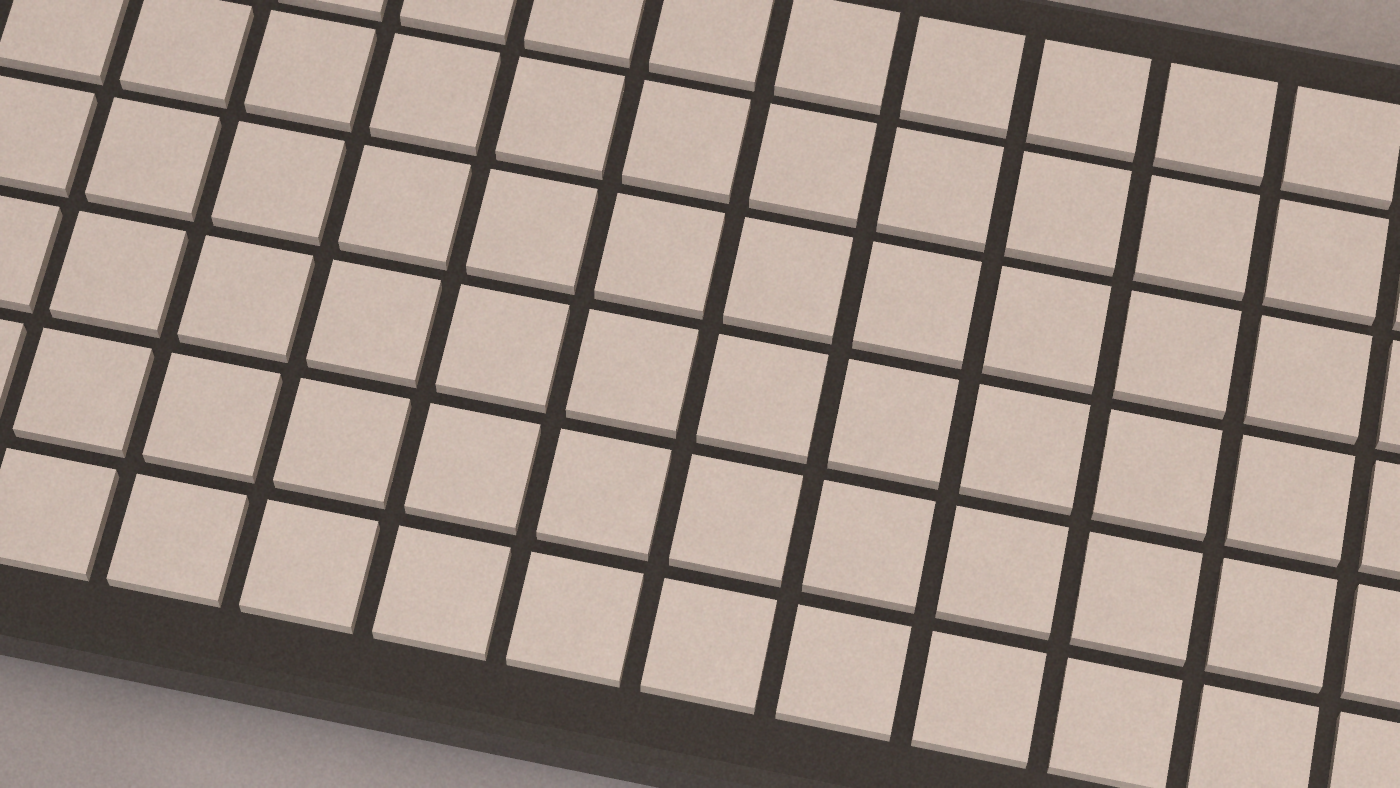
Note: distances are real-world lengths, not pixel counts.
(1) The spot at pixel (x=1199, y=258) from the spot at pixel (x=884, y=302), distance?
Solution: About 0.046 metres.
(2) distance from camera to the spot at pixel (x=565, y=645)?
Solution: About 0.480 metres.
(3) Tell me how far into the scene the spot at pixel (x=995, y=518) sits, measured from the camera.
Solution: About 0.488 metres.
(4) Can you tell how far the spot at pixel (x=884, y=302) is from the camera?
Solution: About 0.501 metres.
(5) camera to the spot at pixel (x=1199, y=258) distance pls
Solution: About 0.504 metres.
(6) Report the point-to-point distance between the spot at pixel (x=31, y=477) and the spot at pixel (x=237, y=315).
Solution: About 0.037 metres.
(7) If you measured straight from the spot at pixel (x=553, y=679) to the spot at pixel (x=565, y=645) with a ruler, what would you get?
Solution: About 0.005 metres.
